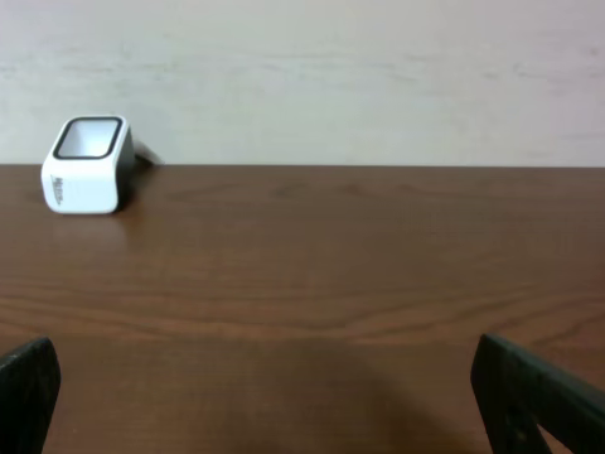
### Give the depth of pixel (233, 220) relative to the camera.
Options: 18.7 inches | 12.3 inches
18.7 inches

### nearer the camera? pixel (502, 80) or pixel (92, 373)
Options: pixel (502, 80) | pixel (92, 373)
pixel (92, 373)

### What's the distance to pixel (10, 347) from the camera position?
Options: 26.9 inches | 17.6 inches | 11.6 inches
11.6 inches

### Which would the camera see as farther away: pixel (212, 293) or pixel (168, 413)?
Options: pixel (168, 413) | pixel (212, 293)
pixel (212, 293)

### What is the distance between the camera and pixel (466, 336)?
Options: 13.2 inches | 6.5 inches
13.2 inches

